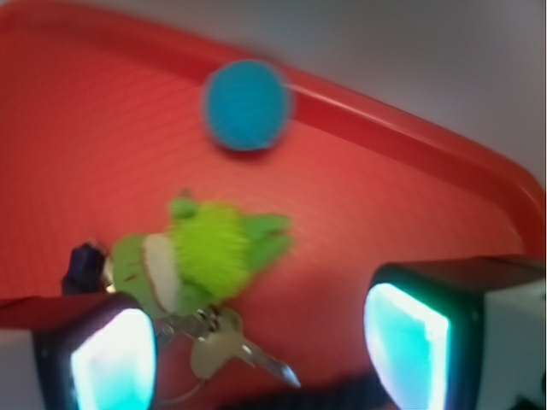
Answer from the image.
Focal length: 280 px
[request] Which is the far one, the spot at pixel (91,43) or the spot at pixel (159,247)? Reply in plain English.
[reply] That would be the spot at pixel (91,43).
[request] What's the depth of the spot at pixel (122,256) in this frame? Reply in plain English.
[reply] Close to 13.7 centimeters.
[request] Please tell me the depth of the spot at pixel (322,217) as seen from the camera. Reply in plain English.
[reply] 14.4 centimeters or so.
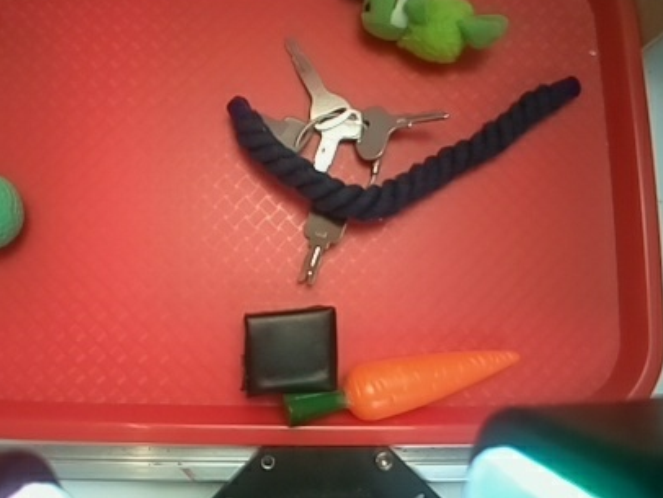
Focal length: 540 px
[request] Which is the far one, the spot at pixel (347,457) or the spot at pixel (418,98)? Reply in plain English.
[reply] That would be the spot at pixel (418,98).
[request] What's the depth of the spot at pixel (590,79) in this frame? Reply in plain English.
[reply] Close to 34.1 centimeters.
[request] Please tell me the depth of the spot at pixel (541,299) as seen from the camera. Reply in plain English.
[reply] 31.4 centimeters or so.
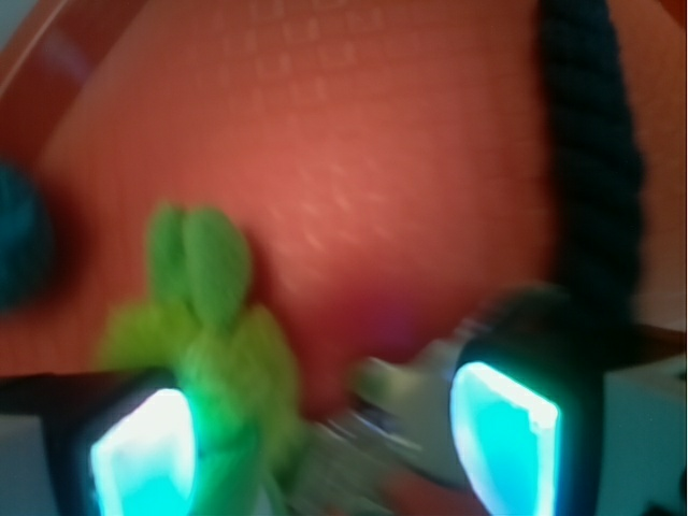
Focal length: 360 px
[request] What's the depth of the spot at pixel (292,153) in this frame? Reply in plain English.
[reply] Close to 9.9 centimeters.
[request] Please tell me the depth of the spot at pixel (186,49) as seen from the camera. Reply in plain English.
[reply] 10.2 centimeters or so.
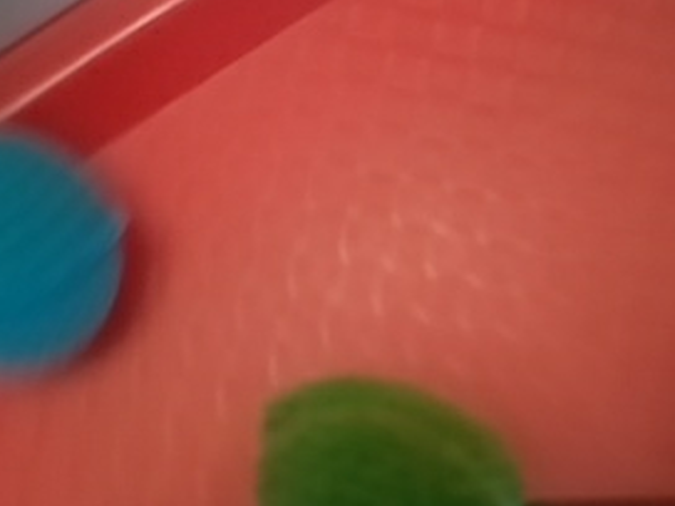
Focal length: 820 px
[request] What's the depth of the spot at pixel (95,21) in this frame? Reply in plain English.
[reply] Close to 14.4 centimeters.
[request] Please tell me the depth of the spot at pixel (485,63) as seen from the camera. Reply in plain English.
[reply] 15.3 centimeters or so.
